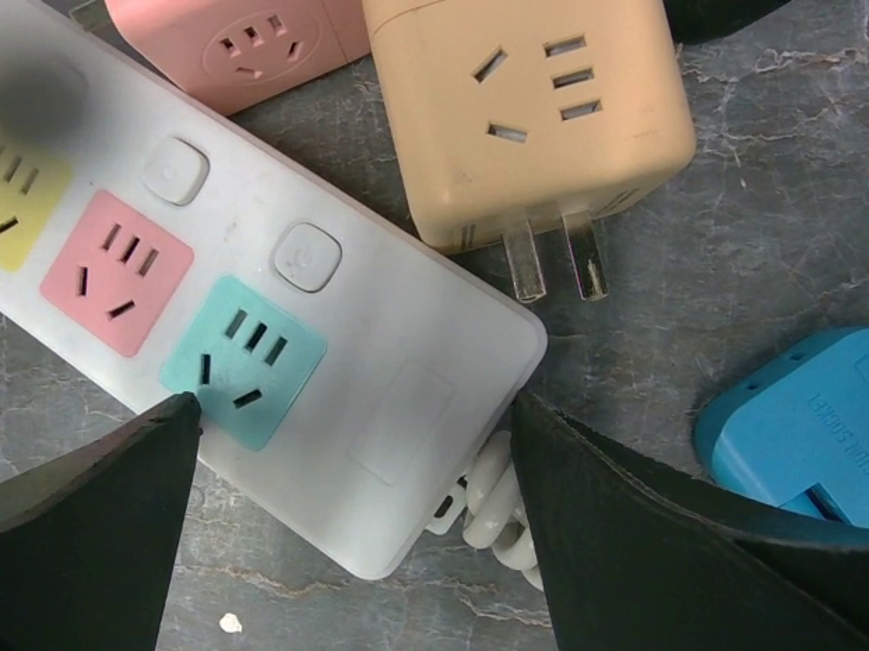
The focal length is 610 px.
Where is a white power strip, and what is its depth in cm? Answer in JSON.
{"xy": [166, 250], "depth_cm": 15.1}
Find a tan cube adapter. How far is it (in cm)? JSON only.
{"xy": [537, 97], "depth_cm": 11.5}
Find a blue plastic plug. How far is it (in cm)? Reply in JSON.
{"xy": [824, 436], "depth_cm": 14.3}
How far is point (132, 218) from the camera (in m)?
0.152
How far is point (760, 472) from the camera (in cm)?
14.7
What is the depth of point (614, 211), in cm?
15.4
